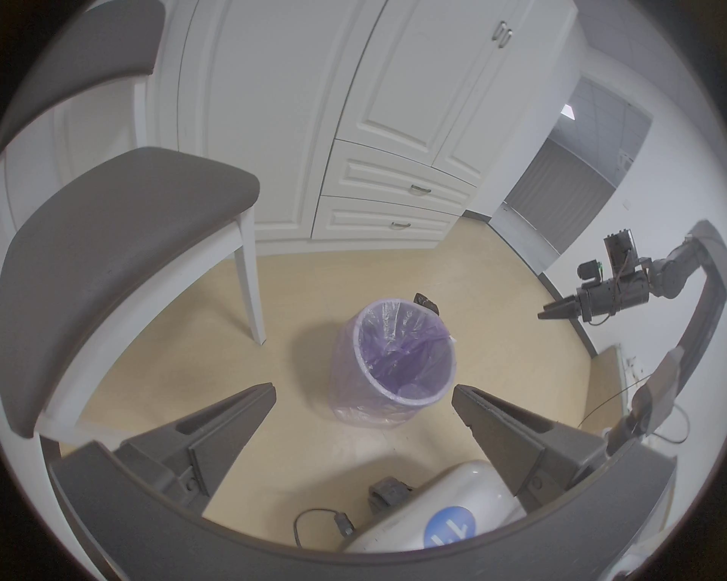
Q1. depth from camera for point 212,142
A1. About 0.320 meters.

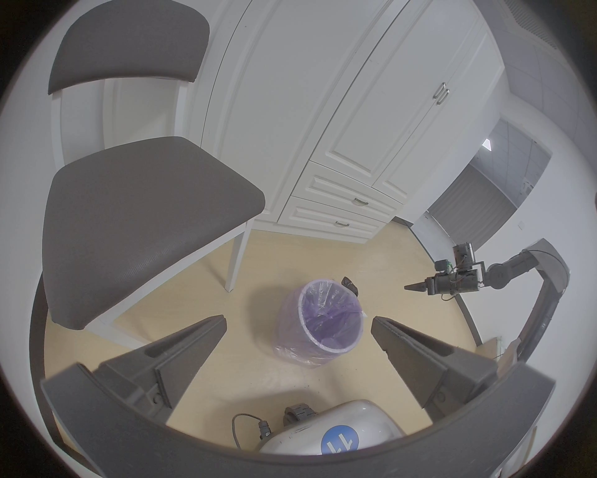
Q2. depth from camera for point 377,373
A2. About 0.573 meters.

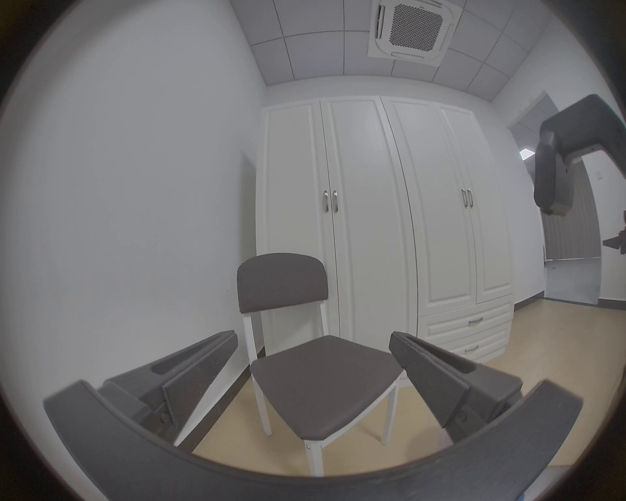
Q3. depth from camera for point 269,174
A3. About 0.855 meters.

